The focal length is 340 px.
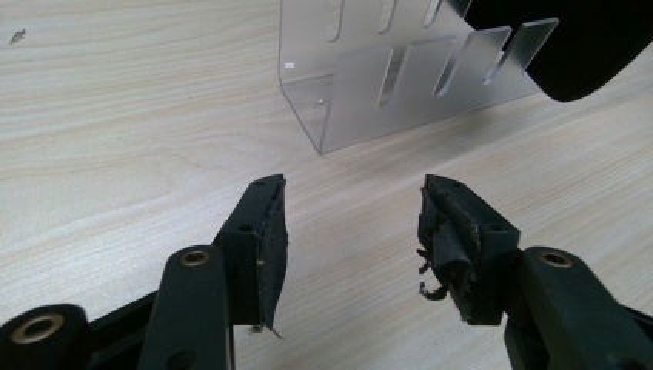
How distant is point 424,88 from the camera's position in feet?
0.602

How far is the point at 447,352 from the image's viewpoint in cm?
14.6

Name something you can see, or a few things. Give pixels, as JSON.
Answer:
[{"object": "clear rack", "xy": [385, 85]}]

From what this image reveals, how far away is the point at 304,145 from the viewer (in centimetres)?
19.9

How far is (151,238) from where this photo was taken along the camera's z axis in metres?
0.155

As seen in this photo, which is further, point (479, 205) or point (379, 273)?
point (379, 273)

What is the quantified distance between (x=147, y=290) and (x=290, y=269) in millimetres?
62

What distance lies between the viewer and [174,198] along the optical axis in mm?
168

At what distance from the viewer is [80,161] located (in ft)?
0.565

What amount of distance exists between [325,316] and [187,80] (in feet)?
0.554

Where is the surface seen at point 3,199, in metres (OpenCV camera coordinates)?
(-0.151, 0.007, 0.155)

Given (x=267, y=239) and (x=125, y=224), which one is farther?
(x=125, y=224)

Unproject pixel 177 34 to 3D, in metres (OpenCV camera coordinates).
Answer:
(-0.108, -0.109, 0.240)

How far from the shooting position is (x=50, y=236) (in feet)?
0.489

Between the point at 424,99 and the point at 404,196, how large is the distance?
0.188 feet

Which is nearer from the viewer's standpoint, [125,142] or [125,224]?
[125,224]

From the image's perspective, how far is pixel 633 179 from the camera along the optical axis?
22.5 centimetres

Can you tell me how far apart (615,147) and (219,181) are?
0.275m
